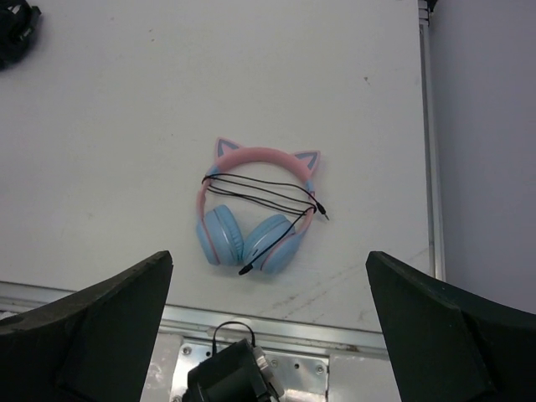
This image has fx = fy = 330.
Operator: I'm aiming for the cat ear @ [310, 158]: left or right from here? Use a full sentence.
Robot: Relative to the end effector, the cat ear @ [310, 158] falls on the right.
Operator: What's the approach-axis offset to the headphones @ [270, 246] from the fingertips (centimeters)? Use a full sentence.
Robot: Only counting the approach direction, the headphones @ [270, 246] is forward of the fingertip plane by 15.8 centimeters.
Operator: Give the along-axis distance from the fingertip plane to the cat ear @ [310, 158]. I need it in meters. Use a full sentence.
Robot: The axial distance from the jaws to the cat ear @ [310, 158] is 0.326 meters.
